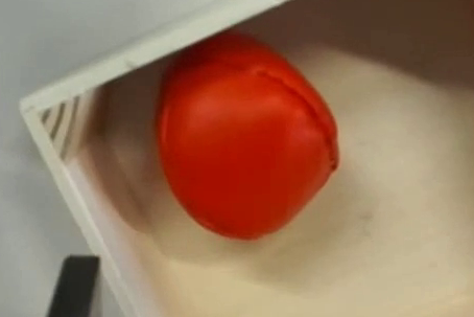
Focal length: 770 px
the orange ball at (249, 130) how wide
Approx. 2.1 inches.
